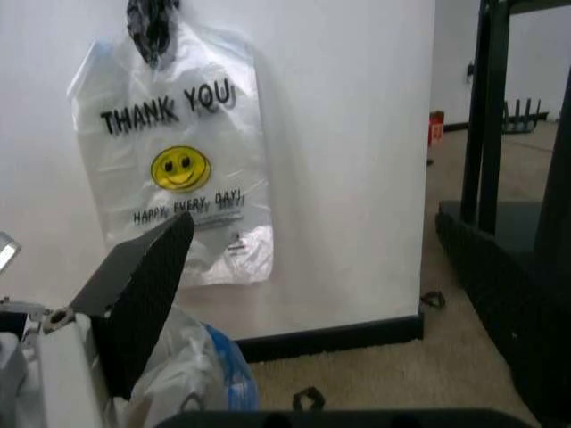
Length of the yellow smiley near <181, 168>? about 114 millimeters
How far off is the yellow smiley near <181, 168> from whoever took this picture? about 533 millimeters
